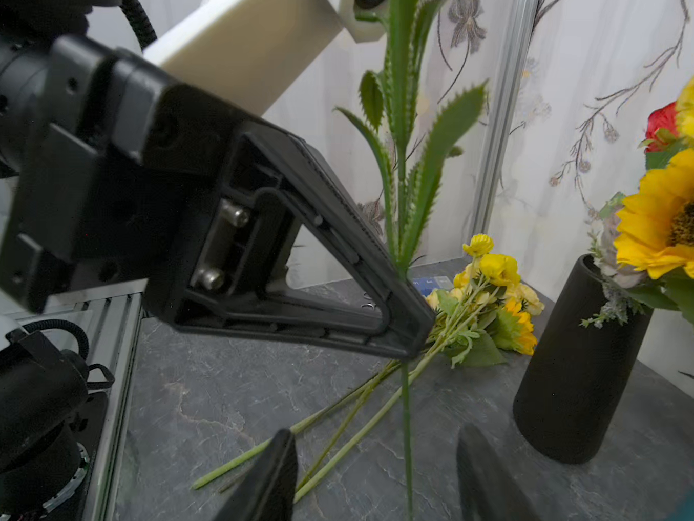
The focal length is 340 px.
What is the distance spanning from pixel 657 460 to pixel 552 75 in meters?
0.601

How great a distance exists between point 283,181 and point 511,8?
30.55 inches

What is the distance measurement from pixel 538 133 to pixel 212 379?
0.713 metres

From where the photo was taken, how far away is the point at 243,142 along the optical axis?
9.7cm

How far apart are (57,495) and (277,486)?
39.2 cm

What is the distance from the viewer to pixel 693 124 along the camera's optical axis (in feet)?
0.393

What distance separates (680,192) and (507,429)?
35.2cm

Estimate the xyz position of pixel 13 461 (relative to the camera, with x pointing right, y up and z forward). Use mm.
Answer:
(-273, -153, 309)

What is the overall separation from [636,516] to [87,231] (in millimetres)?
514

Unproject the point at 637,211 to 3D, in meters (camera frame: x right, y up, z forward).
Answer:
(0.163, 0.026, 0.182)

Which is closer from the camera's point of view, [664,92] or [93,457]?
[93,457]

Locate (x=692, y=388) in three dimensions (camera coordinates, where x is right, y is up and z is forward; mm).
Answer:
(505, -175, 474)

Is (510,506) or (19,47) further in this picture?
(19,47)

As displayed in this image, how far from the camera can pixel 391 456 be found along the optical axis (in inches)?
15.63

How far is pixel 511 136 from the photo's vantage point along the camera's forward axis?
0.728 metres

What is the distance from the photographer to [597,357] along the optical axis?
0.314 metres

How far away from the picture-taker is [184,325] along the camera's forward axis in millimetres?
115

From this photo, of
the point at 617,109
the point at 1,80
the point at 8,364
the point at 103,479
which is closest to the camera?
the point at 1,80

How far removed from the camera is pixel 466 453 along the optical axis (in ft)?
0.278

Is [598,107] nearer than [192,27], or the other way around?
[192,27]

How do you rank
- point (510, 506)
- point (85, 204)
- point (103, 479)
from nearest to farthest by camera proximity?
point (510, 506) → point (85, 204) → point (103, 479)

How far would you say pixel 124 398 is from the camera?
462 mm

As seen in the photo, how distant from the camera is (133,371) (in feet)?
1.643
